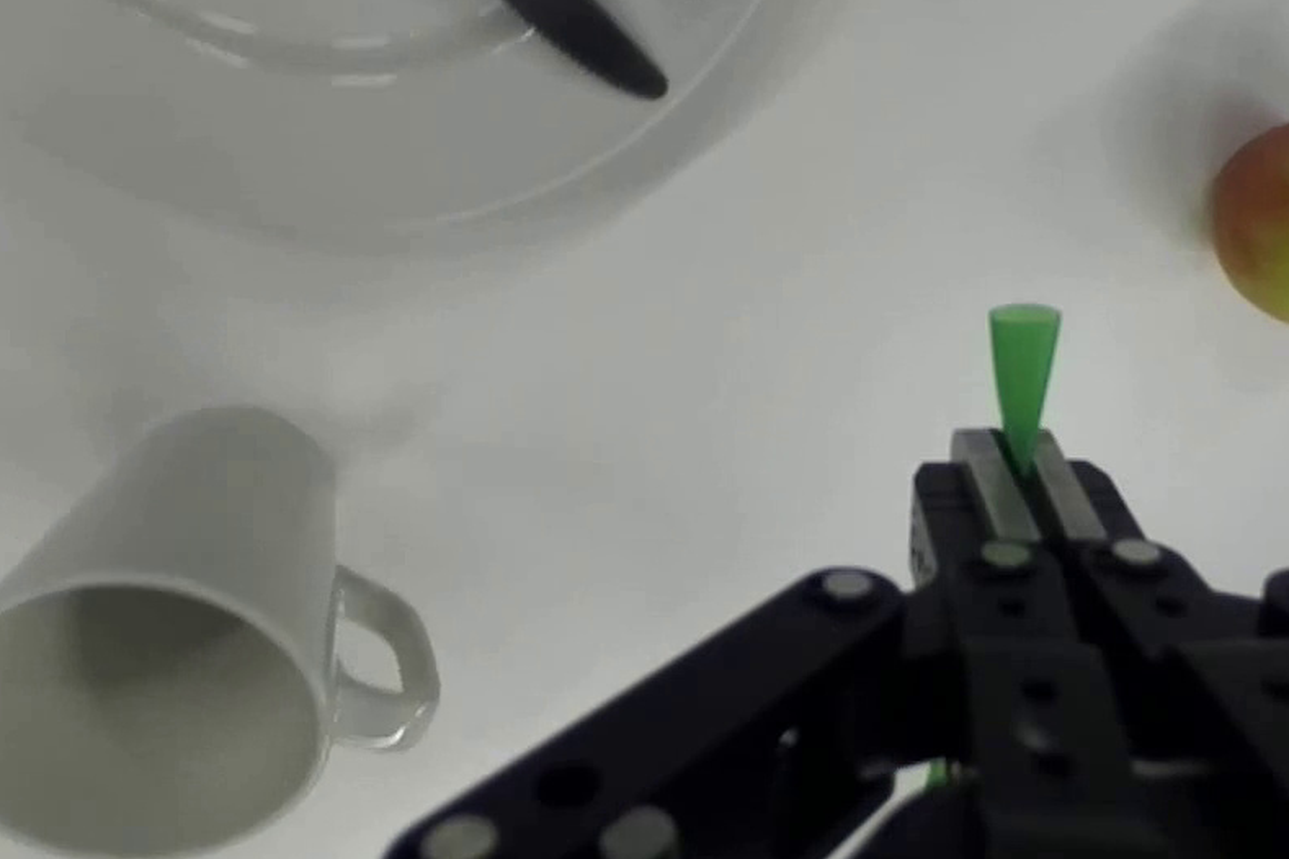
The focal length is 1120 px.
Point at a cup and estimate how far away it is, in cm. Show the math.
Pixel: (138, 701)
Opposite edges: (73, 510), (250, 830)
Size in the image = sqrt((250 - 73)^2 + (830 - 510)^2) = 366 px
Physical size: about 9.5 cm
Depth = focal length * physical size / size in the image = 1120 * 9.5 / 366 = 29.1 cm
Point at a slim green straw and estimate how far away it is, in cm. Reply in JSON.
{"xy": [1023, 358], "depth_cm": 15.5}
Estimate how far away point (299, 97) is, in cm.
29.9
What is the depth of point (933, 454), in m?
0.418
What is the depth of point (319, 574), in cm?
30.2
